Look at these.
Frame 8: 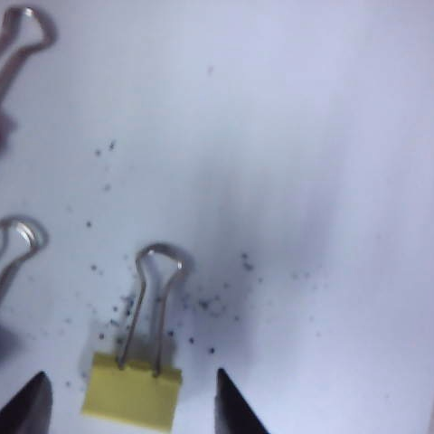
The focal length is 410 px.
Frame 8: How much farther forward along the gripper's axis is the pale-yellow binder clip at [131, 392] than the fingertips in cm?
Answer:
About 1.0 cm.
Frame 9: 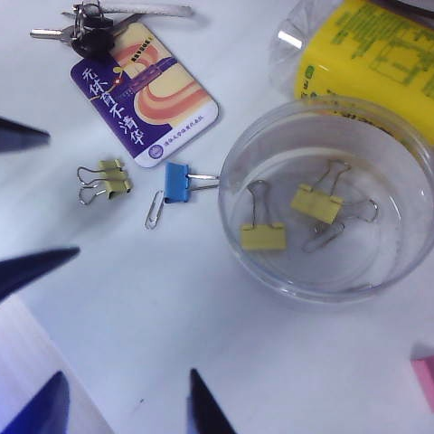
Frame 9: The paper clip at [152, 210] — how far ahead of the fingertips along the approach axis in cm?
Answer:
About 17.4 cm.
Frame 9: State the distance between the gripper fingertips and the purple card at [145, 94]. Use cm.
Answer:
About 23.8 cm.
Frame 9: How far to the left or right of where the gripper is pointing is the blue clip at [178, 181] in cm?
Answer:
Right 1.2 cm.
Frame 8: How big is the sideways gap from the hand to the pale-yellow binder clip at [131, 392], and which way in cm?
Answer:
Left 0.3 cm.
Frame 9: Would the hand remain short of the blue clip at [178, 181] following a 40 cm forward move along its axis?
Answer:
Nope.
